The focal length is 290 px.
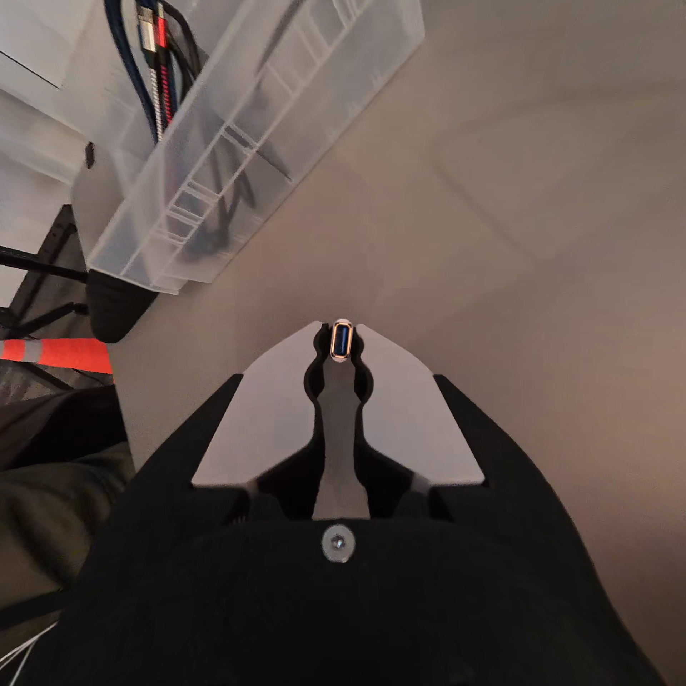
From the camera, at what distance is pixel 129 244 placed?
21.0cm

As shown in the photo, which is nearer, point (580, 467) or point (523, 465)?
point (523, 465)

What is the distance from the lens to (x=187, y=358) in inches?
12.07

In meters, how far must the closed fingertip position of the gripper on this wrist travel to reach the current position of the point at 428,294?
0.073

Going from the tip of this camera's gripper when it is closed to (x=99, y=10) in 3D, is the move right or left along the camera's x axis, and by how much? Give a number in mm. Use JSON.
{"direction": "left", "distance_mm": 203}

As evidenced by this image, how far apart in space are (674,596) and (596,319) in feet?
0.398

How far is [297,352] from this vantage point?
10.6cm

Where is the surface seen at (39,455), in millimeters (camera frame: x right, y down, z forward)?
(-518, 192, 492)

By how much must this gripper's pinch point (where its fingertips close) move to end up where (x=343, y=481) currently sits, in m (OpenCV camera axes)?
(0.002, 0.105, 0.058)

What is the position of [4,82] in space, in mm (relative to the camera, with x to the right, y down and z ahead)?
(-1768, -1361, 1505)

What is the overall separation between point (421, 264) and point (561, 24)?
146 millimetres

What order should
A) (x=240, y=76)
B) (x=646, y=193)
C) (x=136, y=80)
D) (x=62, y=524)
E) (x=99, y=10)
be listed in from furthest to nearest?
(x=62, y=524) → (x=99, y=10) → (x=136, y=80) → (x=240, y=76) → (x=646, y=193)

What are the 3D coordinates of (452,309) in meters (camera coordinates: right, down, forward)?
(0.067, -0.021, 0.176)

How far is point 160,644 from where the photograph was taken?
4.0cm

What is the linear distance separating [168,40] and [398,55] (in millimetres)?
154

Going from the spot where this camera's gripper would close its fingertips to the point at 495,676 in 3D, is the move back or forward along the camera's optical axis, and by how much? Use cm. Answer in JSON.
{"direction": "back", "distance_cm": 10.8}

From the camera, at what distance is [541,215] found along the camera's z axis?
0.157 m

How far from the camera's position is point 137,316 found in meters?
0.359

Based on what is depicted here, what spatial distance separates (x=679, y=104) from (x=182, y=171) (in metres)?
0.266

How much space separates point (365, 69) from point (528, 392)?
0.762 feet

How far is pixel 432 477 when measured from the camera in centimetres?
6.5

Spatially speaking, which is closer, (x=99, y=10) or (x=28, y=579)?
(x=99, y=10)

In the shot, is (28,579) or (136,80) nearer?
(136,80)

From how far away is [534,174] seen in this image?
160 millimetres

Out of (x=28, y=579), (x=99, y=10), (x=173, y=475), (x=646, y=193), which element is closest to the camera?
(x=173, y=475)

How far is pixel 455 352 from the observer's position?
173 millimetres

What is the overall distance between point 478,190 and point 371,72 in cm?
11.7
